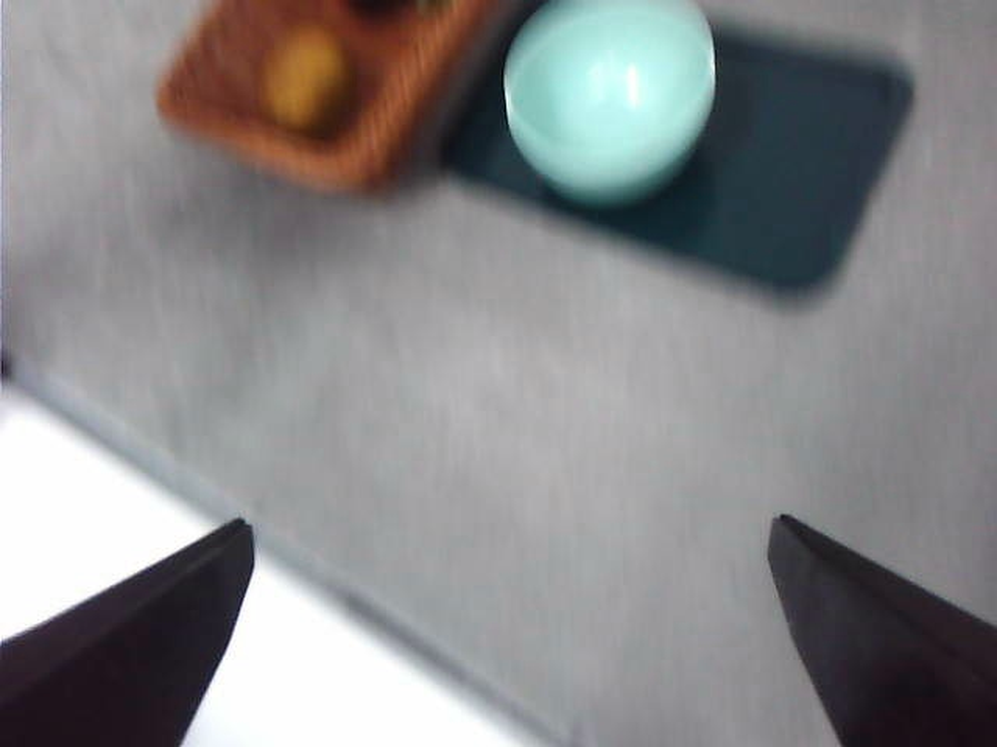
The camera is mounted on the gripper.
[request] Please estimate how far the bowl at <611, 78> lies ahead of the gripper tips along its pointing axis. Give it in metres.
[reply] 0.385
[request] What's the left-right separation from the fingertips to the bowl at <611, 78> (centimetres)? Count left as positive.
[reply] -6.4
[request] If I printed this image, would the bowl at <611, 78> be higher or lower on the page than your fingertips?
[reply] higher
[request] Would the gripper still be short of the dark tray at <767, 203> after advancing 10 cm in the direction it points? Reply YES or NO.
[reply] YES
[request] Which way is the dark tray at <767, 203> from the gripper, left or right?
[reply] right
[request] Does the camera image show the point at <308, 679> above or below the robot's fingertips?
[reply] below
